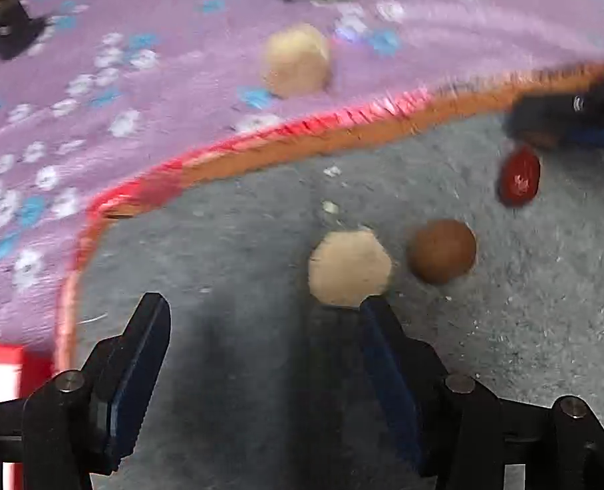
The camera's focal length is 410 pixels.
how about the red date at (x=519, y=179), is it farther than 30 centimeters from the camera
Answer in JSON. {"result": false}
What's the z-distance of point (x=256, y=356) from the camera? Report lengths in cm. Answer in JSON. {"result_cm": 14.9}
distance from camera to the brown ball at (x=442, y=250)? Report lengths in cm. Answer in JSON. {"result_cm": 14.1}
